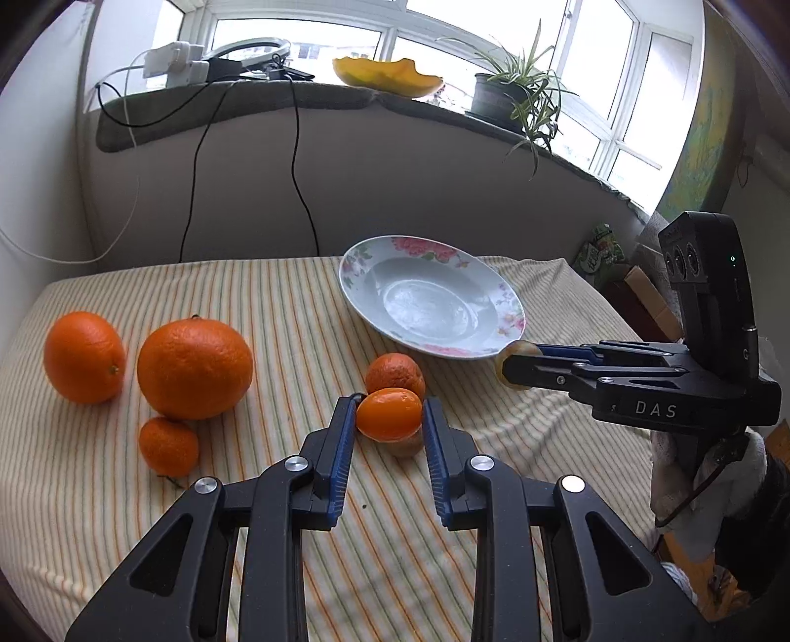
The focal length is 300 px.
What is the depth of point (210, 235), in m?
0.40
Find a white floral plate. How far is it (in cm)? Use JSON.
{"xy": [423, 293], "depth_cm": 30.1}
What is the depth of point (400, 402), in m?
0.12
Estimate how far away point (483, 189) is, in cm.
52.7
